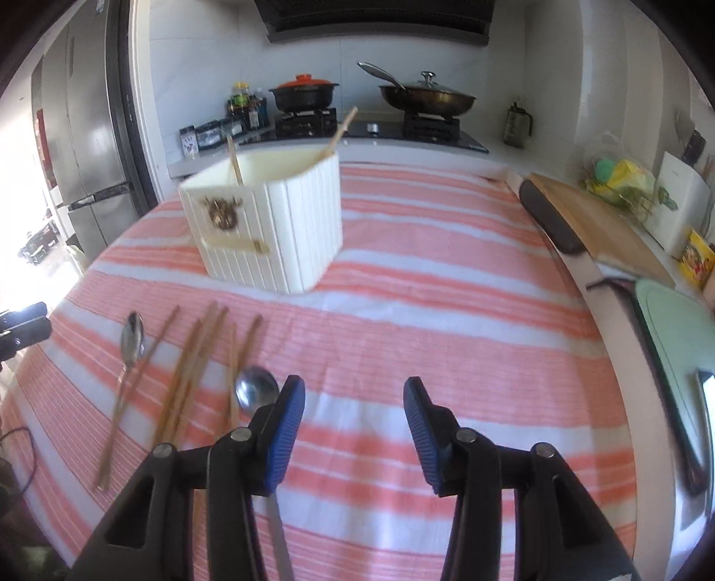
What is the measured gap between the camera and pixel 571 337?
9.17 inches

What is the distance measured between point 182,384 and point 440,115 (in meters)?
0.92

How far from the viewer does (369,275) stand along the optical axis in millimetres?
304

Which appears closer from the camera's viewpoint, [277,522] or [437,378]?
[277,522]

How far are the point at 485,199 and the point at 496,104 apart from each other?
78.7cm

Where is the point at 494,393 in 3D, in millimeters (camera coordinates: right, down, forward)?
(118, 70, 200)

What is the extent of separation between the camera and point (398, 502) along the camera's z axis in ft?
0.48

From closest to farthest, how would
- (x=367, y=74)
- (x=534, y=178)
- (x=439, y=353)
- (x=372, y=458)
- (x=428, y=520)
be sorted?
1. (x=428, y=520)
2. (x=372, y=458)
3. (x=439, y=353)
4. (x=534, y=178)
5. (x=367, y=74)

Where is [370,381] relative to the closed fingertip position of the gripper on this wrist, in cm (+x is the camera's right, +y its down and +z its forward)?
(1.3, 2.2, 8.7)

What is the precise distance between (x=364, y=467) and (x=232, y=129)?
1.16m

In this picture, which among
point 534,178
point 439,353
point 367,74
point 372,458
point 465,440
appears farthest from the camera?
point 367,74

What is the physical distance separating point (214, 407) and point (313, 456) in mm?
93

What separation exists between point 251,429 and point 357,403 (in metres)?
0.14

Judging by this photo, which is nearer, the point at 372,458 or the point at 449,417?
the point at 449,417

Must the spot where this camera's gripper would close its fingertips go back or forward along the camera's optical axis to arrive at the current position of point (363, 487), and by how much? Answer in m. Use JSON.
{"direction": "forward", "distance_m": 0.027}

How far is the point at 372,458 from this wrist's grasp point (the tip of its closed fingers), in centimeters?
8.1

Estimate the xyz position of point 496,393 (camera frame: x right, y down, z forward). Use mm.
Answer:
(120, 71, 200)

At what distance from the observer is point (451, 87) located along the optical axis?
803 millimetres

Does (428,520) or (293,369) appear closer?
(428,520)

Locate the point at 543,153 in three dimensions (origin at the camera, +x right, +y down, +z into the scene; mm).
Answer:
(655, -536, 658)

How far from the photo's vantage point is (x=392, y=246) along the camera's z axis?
0.34 metres

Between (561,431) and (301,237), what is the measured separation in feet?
0.96

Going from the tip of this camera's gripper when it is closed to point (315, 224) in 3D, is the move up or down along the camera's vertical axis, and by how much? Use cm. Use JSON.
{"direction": "up", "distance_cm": 11.9}

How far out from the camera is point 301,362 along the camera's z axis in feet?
0.76

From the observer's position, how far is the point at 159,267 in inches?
13.28

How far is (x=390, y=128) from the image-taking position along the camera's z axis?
2.536ft

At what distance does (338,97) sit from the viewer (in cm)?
93.2
